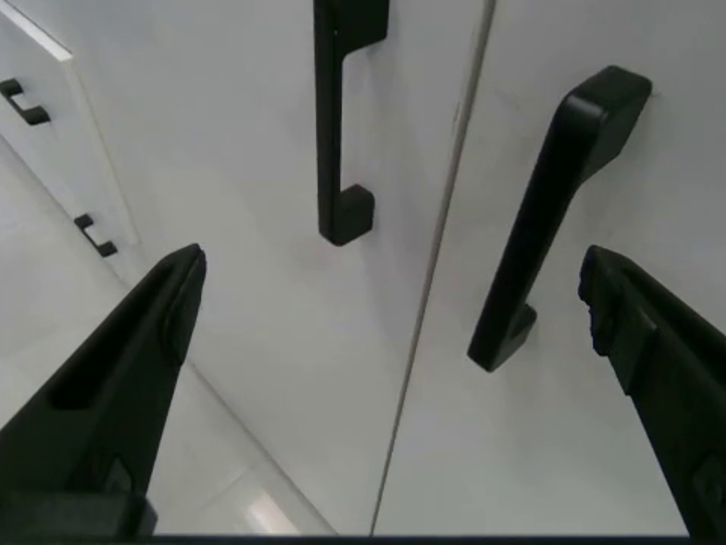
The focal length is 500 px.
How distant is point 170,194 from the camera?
1.312 feet

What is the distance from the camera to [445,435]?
0.25 m

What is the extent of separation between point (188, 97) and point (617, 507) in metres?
0.29

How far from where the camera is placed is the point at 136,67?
1.056ft

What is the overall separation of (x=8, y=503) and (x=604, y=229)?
0.441 ft

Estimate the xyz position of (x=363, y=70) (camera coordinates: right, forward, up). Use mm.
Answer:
(0, 169, 69)

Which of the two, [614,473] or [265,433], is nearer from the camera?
[614,473]

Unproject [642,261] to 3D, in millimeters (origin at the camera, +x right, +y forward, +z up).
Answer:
(71, 126, 3)

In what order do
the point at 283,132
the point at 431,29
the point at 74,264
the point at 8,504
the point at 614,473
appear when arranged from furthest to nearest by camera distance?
the point at 74,264, the point at 283,132, the point at 614,473, the point at 431,29, the point at 8,504

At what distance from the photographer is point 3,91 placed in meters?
0.59

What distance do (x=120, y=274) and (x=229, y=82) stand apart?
65.5cm

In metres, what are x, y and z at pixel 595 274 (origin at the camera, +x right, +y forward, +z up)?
(0.056, 0.120, -0.001)

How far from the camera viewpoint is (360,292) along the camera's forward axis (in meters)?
0.24

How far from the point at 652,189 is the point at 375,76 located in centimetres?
9.3

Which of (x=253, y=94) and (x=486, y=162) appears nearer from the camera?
(x=486, y=162)

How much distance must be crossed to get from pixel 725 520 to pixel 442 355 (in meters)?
0.14

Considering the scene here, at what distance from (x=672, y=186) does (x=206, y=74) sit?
8.75 inches

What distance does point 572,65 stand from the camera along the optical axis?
0.382ft

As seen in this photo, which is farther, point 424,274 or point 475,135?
point 424,274

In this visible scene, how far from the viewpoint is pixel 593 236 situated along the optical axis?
0.440 ft

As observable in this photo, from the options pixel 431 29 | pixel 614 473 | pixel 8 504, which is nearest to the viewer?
pixel 8 504

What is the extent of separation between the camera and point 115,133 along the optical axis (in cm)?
43.3

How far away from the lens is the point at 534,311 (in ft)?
0.54
